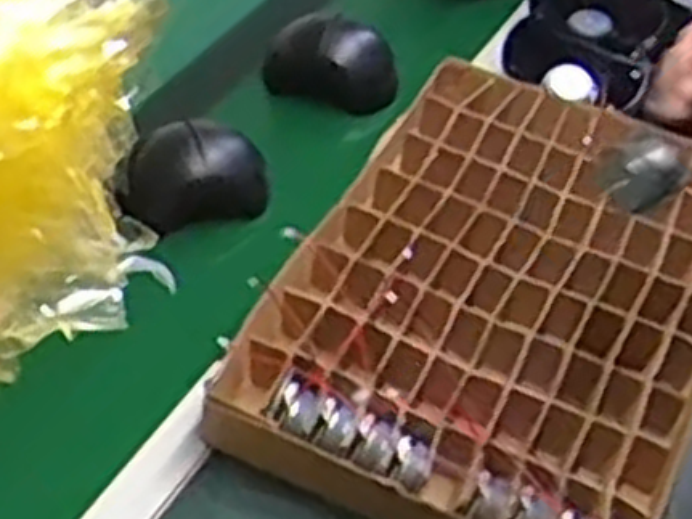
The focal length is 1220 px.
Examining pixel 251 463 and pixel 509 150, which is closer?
pixel 251 463

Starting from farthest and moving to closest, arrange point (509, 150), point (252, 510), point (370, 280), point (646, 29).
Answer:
point (646, 29) → point (509, 150) → point (370, 280) → point (252, 510)

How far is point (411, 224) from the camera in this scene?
97.3 cm

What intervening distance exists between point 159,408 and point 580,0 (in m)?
0.582

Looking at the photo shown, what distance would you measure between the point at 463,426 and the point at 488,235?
19.4 centimetres

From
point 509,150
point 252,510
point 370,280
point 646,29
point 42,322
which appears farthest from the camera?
point 646,29

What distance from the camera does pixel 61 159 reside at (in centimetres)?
36.1

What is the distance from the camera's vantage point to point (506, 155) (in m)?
1.036

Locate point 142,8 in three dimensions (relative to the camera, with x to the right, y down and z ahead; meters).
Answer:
(-0.064, -0.078, 0.374)

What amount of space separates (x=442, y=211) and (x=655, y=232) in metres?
0.181

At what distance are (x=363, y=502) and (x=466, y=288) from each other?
0.695ft

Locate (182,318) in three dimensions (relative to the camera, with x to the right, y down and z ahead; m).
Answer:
(-0.149, 0.054, 1.105)

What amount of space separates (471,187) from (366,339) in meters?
0.196

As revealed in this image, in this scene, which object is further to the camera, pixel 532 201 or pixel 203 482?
pixel 532 201

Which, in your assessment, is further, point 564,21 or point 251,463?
point 564,21

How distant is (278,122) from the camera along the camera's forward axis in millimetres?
1191

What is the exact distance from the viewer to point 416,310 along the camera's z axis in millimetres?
898

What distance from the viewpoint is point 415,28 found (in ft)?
4.619

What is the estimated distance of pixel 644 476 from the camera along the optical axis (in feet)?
2.807

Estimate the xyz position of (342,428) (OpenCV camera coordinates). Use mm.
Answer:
(-2, 115, 842)

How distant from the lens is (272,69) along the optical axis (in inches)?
45.77

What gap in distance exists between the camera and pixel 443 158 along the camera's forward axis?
1.024 meters

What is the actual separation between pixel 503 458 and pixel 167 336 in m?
0.408
